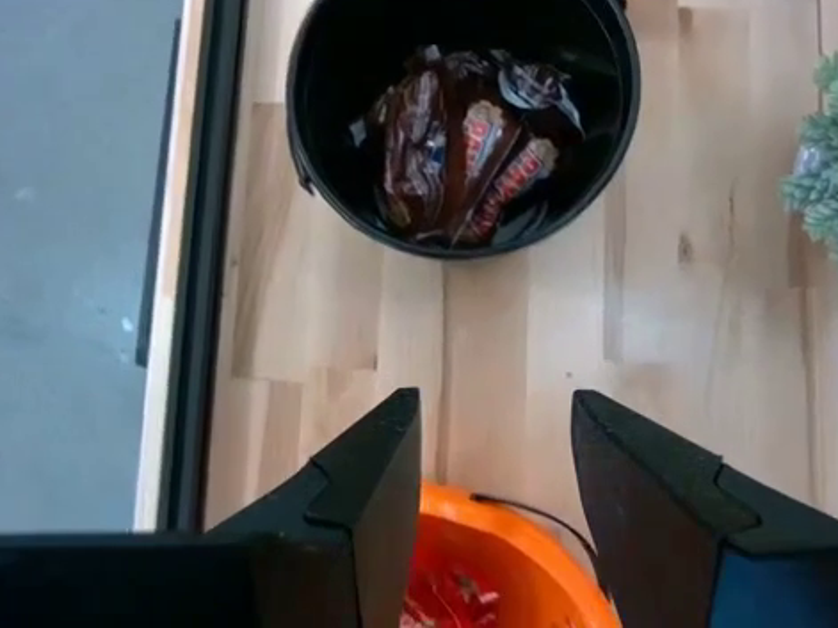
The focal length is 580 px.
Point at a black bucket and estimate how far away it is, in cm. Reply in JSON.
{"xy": [561, 25], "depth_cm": 26.9}
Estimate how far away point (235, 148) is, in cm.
35.6
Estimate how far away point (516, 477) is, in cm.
33.0
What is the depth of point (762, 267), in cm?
33.8
